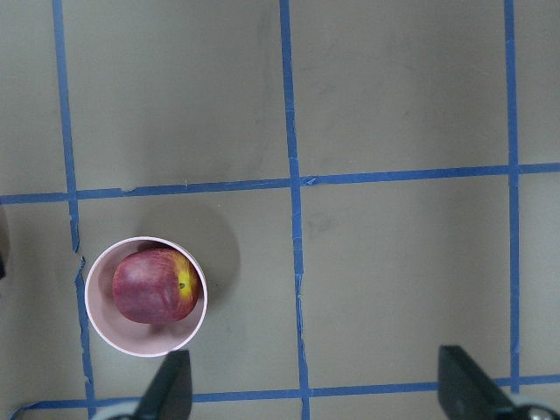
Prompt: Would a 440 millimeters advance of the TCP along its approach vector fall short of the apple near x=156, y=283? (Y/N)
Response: N

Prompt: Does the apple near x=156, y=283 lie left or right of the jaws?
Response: left

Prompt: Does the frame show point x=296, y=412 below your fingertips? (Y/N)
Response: Y

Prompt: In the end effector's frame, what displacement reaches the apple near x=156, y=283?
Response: 129 millimeters to the left / 31 millimeters down / 208 millimeters forward

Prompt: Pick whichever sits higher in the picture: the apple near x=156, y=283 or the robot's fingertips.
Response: the apple near x=156, y=283

